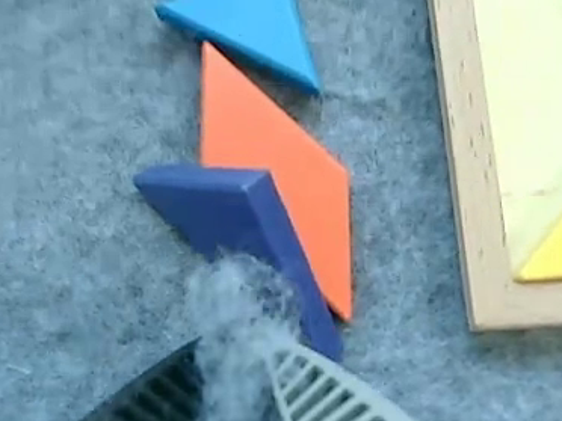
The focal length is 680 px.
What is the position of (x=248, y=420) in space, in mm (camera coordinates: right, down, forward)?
(-5, 35, 111)

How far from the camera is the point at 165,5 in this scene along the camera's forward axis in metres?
0.175

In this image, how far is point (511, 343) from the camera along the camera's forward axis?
0.515ft

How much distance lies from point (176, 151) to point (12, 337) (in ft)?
0.203

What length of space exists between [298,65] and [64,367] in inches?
3.69

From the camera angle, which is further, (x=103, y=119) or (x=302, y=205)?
(x=103, y=119)

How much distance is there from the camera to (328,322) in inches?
6.06

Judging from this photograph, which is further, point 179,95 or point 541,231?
point 179,95

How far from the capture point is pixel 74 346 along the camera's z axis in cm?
16.9

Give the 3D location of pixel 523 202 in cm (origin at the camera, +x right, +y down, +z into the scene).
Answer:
(5.7, -0.2, 16.1)

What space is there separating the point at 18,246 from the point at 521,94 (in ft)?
0.432

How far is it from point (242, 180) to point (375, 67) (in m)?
0.058

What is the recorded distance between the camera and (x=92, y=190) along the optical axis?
0.177 m

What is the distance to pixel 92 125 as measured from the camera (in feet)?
0.594

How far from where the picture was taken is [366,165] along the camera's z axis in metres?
0.171

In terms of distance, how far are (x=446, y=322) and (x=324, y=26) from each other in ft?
0.268

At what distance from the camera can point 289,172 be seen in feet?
0.530

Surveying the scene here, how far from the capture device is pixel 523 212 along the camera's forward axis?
0.526 ft

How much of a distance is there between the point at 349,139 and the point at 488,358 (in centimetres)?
6.2

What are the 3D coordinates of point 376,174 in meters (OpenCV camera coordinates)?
(0.024, -0.009, 0.170)
